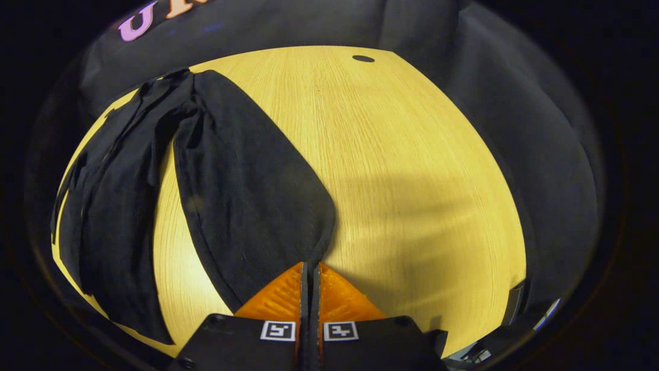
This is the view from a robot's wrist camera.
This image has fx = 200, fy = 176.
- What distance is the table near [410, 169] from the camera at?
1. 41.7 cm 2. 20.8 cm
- 2
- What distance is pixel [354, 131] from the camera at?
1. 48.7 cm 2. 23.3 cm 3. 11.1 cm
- 2
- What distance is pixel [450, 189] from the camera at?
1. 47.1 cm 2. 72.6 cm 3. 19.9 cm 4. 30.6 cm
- 3
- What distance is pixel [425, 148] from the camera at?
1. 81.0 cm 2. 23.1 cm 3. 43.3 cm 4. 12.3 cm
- 2
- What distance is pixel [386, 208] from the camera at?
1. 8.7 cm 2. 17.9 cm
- 2
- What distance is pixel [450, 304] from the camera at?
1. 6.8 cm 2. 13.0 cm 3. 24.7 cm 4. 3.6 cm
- 2
